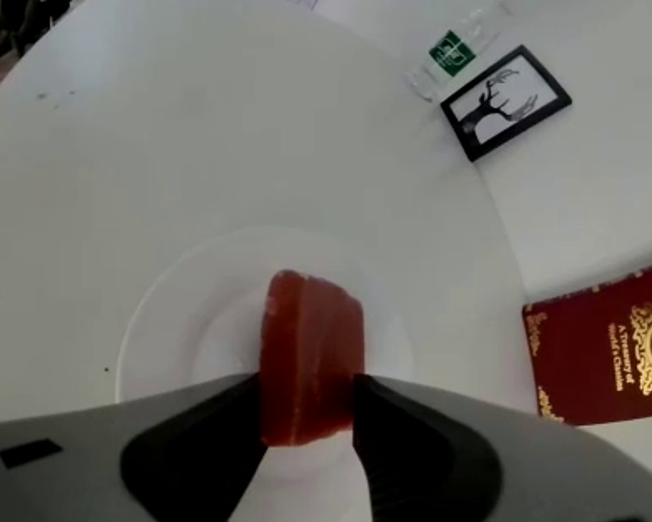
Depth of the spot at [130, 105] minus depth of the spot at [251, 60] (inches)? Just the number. -2.8
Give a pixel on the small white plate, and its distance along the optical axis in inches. [167, 333], 3.4 inches
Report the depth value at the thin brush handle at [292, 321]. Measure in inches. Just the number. Not in the image
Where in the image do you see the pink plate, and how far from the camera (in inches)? Pink plate not found
